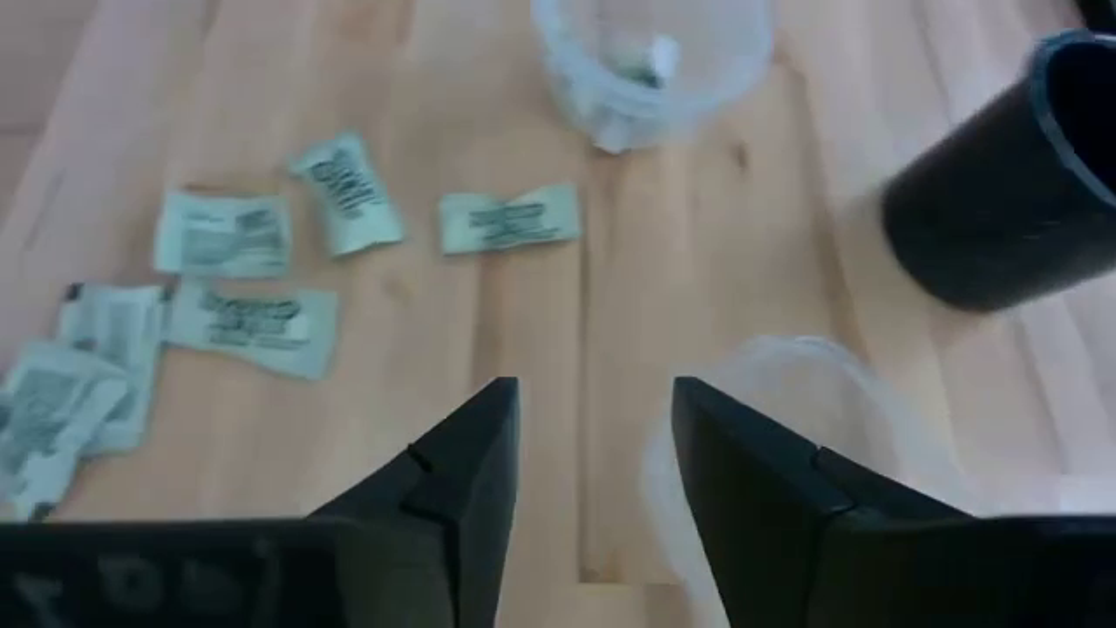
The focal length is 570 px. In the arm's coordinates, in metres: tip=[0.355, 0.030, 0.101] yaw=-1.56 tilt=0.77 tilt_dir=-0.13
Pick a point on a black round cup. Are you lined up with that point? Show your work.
Black round cup: pixel (1001, 201)
Spot straight below the gripper: (541, 478)
Offset right in the image ≈ 0.182 m
Offset up in the image ≈ 0.107 m
Image right, in the arm's axes = (cos(yaw), sin(yaw)) = (cos(-1.56), sin(-1.56)) = (0.011, -1.000)
Image up, in the arm's axes = (-sin(yaw), cos(yaw)) = (1.000, 0.011)
Move = offset right * image right + offset up * image up = 0.182 * (0.011, -1.000) + 0.107 * (1.000, 0.011) = (0.109, -0.181) m
Goal = tip + move = (0.355, 0.030) + (0.109, -0.181) = (0.464, -0.151) m
Distance to move = sqrt(0.109^2 + (-0.181)^2) = 0.211 m
Lined up (within 0.02 m)? 0.211 >= 0.02, so no
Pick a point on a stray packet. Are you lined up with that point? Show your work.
Stray packet: pixel (361, 220)
Spot straight below the gripper: (541, 478)
Offset right in the image ≈ -0.076 m
Offset up in the image ≈ 0.096 m
Image right, in the arm's axes = (cos(yaw), sin(yaw)) = (cos(-1.56), sin(-1.56)) = (0.011, -1.000)
Image up, in the arm's axes = (-sin(yaw), cos(yaw)) = (1.000, 0.011)
Move = offset right * image right + offset up * image up = -0.076 * (0.011, -1.000) + 0.096 * (1.000, 0.011) = (0.095, 0.077) m
Goal = tip + move = (0.355, 0.030) + (0.095, 0.077) = (0.450, 0.107) m
Distance to move = sqrt(0.095^2 + 0.077^2) = 0.122 m
Lined up (within 0.02 m)? 0.122 >= 0.02, so no
